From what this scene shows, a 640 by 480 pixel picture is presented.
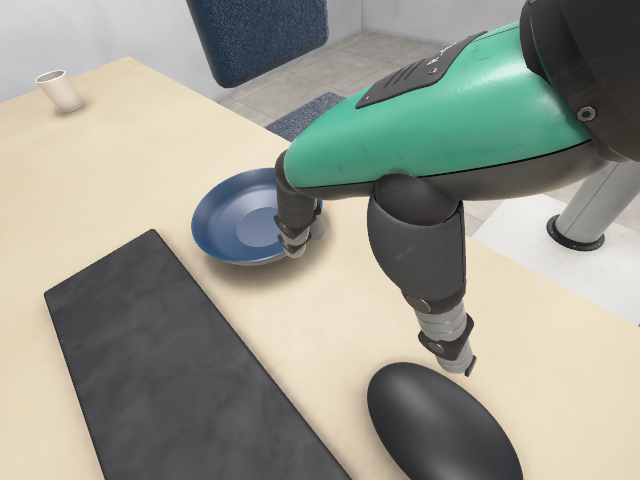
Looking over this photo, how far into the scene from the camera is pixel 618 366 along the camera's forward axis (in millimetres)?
354

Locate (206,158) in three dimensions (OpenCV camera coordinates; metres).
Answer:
(-0.263, -0.189, 0.718)

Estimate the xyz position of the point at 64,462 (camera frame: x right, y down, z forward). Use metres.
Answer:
(-0.290, 0.252, 0.352)

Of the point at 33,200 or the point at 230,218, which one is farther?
the point at 33,200

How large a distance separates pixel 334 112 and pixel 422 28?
11.292 feet

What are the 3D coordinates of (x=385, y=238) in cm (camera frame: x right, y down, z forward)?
(2.5, -0.1, 11.6)

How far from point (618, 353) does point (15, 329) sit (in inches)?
32.34

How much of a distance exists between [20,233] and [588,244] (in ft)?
4.793

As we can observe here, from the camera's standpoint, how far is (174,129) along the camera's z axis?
82.4 cm

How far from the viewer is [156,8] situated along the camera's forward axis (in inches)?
78.68

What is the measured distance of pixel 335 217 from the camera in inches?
21.77

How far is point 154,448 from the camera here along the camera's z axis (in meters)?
0.335

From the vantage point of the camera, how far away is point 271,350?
410 millimetres

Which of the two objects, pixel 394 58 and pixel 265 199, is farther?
pixel 394 58

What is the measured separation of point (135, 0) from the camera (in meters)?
1.908

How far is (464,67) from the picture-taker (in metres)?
0.088

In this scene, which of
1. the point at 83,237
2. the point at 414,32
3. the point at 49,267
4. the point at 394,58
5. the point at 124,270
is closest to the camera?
the point at 124,270

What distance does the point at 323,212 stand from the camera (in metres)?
0.564

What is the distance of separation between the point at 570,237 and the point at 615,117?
45.24 inches

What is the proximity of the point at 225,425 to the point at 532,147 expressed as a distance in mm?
383

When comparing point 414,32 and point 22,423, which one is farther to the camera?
point 414,32

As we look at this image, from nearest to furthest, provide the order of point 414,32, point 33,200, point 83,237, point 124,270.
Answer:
point 124,270, point 83,237, point 33,200, point 414,32

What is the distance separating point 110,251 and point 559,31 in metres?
0.656
